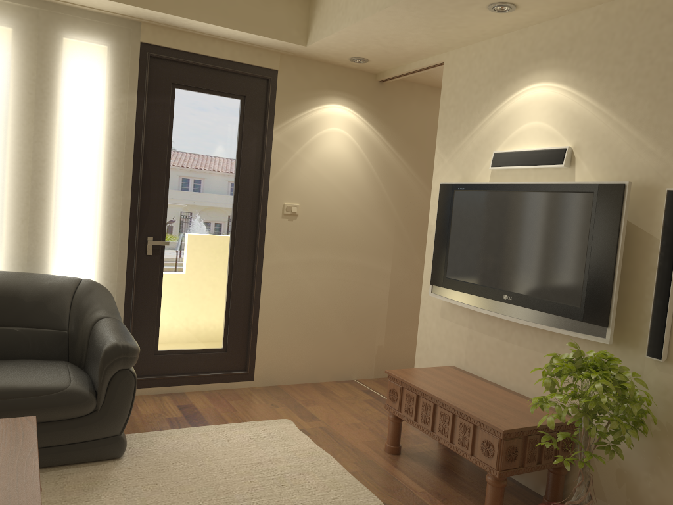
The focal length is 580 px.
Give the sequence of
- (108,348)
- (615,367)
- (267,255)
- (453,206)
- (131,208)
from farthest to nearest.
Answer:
1. (267,255)
2. (131,208)
3. (453,206)
4. (108,348)
5. (615,367)

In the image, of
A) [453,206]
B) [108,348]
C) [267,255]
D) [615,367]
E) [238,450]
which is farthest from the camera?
[267,255]

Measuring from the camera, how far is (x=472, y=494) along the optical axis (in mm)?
3113

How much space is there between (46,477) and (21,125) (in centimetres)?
213

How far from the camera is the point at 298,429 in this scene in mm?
3811

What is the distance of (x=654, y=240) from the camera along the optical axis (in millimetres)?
2664

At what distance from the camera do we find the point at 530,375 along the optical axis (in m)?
3.27

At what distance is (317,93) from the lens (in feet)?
15.1

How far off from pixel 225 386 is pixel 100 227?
1510 millimetres

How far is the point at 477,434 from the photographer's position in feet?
9.46

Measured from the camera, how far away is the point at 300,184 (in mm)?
4624

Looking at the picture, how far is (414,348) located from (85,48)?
357cm

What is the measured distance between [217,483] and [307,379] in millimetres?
1902

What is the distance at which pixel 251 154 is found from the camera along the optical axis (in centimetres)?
443

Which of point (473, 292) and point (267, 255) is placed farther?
point (267, 255)

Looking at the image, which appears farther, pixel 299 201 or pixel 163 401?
pixel 299 201

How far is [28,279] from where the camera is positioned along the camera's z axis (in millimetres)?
3492

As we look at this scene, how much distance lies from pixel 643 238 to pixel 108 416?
2.82 meters

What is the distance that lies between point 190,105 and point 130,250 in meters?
1.13

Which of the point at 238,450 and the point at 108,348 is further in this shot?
the point at 238,450

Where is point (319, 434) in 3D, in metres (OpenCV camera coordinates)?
(-0.11, 1.17, 3.76)

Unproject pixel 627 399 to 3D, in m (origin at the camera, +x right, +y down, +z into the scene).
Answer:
(1.23, 0.62, 2.47)

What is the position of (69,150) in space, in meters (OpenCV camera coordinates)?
(-1.74, -0.66, 3.80)
